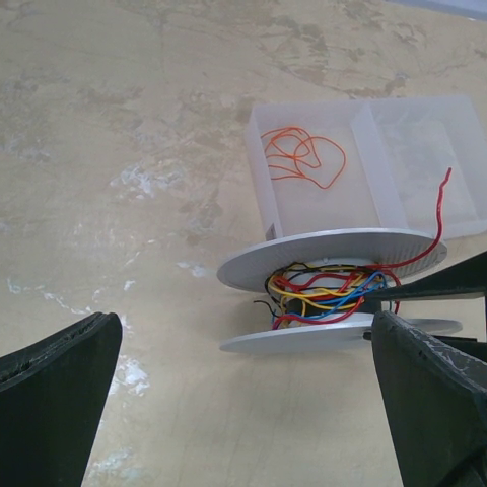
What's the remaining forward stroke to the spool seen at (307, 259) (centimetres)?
13.6cm
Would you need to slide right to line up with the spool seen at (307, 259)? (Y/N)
Y
